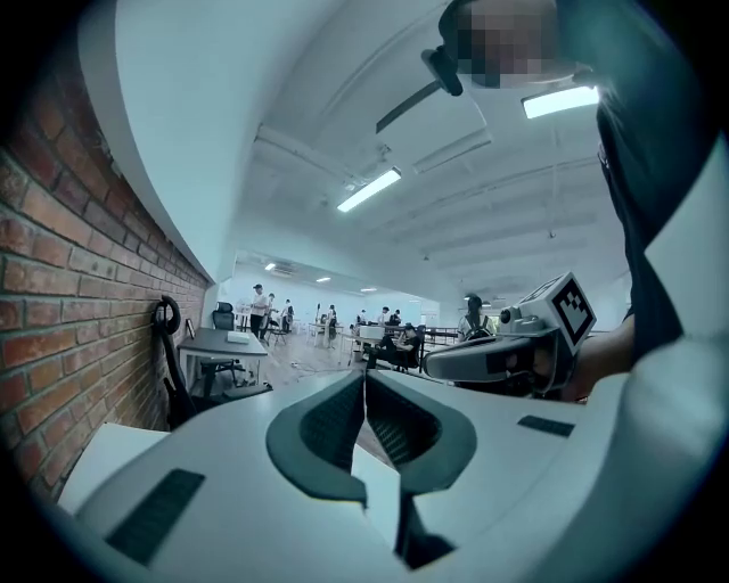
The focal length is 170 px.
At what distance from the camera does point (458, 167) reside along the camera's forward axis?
2145 mm

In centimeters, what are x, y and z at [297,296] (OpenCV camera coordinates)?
(-205.6, 26.4, 522.9)

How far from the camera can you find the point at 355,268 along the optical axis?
4013mm

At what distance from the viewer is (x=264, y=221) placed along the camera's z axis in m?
2.797

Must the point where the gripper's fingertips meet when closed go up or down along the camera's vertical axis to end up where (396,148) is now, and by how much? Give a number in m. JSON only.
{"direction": "up", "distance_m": 1.455}

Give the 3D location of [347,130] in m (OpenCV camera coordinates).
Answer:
(-0.181, -1.868, 1.617)

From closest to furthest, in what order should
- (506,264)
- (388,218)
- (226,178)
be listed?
(226,178), (388,218), (506,264)

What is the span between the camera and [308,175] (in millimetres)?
2251

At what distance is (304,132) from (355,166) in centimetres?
85.2

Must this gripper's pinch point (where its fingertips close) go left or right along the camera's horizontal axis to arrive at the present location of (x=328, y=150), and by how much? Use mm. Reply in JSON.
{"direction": "left", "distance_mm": 472}

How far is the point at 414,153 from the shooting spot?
1.475 m

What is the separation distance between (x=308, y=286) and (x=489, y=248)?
5.481m

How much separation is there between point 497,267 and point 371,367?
488.2 centimetres

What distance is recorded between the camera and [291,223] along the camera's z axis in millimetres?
3089

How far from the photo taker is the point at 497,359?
0.111 metres

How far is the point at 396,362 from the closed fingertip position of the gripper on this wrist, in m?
3.265

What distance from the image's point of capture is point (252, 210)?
2638 mm

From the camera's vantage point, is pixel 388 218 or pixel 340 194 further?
pixel 388 218

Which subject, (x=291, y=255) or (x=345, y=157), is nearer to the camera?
(x=345, y=157)

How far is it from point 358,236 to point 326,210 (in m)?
0.995

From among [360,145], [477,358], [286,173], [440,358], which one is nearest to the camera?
[477,358]

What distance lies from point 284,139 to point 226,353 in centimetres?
209.3

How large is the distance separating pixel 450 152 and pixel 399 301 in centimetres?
418.6

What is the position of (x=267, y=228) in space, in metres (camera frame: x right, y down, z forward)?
(-1.756, -1.097, 2.832)

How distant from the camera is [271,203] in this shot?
111.58 inches

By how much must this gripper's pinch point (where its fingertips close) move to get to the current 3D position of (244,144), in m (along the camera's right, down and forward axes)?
(-0.976, -1.230, 0.881)

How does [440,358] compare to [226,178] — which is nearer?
[440,358]
